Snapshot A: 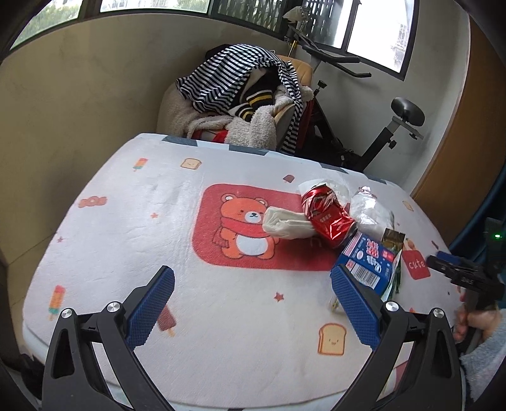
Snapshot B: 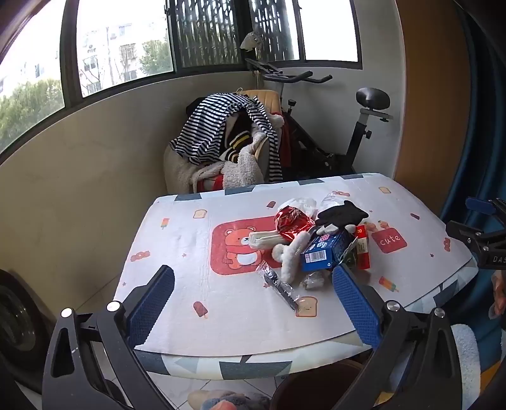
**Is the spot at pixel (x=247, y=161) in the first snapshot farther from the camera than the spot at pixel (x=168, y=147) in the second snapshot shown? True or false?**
false

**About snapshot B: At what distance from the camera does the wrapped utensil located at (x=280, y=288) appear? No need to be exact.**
around 358 millimetres

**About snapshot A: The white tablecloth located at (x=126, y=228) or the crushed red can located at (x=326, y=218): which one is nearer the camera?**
the white tablecloth

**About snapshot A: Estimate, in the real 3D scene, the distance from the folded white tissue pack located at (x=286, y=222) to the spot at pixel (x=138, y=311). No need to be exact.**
around 206 millimetres

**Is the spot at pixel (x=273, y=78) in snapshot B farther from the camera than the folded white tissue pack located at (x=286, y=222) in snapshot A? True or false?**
true

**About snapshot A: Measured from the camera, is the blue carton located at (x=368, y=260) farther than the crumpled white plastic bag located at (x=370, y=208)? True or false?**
false

